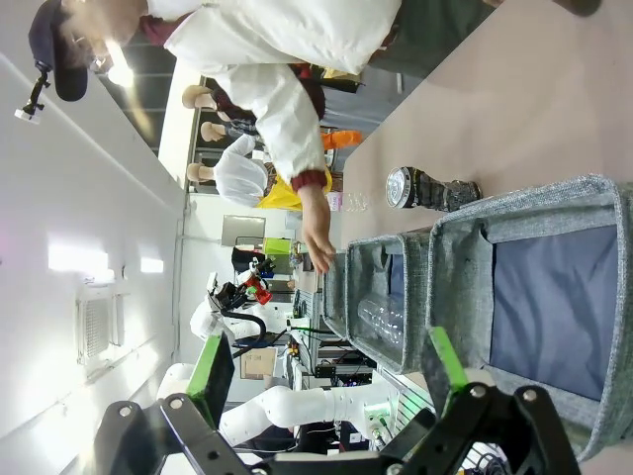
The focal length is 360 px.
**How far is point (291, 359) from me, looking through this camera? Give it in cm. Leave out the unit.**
266.3

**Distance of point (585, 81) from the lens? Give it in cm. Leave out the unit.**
26.8

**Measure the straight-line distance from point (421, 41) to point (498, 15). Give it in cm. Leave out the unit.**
23.8

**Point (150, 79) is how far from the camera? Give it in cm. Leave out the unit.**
410.6

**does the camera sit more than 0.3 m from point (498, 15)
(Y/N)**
Y.

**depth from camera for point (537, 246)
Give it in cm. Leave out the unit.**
34.7

